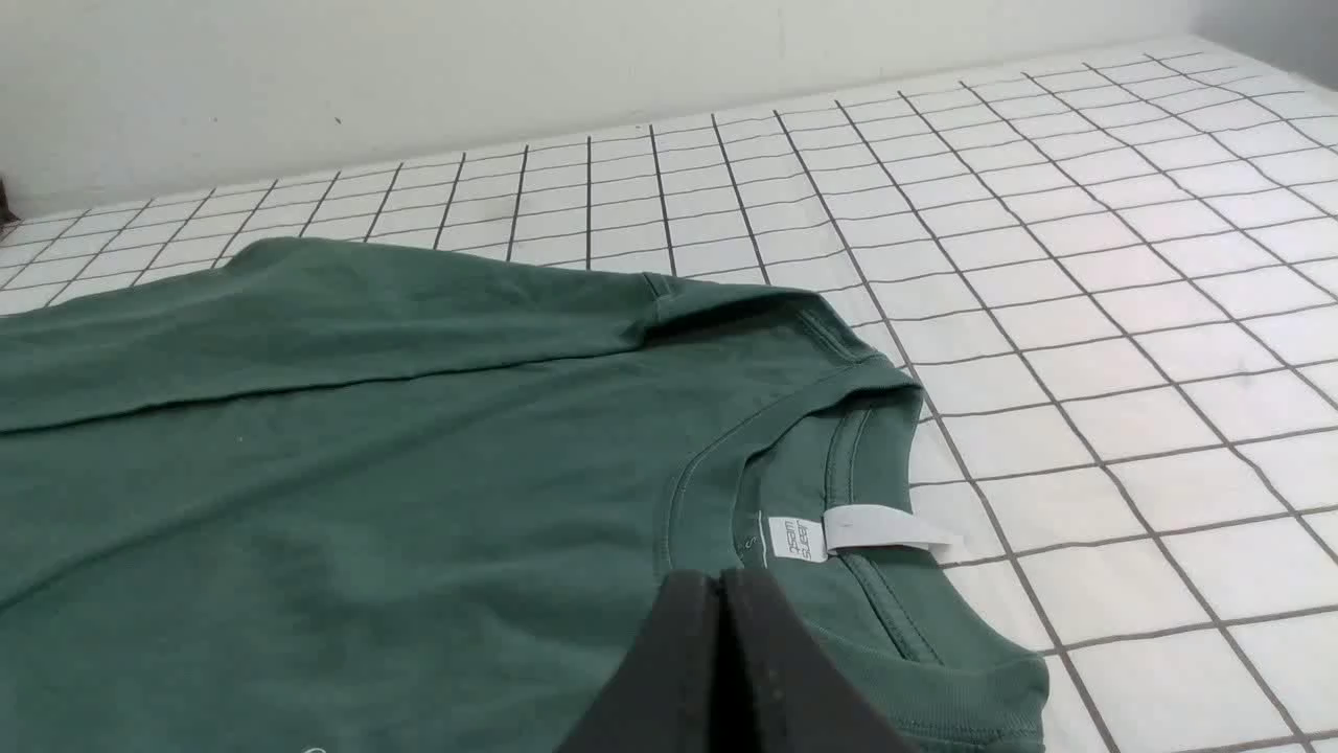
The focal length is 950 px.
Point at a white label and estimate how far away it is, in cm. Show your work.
Position in the image: (797, 534)
Edges: (770, 534), (825, 543)
Size in pixels = √((825 − 770)² + (543 − 534)²) = 56 px
Actual size ≈ 1.8 cm
Depth = focal length × actual size / size in pixels = 950 × 1.8 / 56 = 30.5 cm
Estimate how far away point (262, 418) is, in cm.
41.3
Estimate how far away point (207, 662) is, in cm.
30.9
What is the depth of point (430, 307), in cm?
46.9
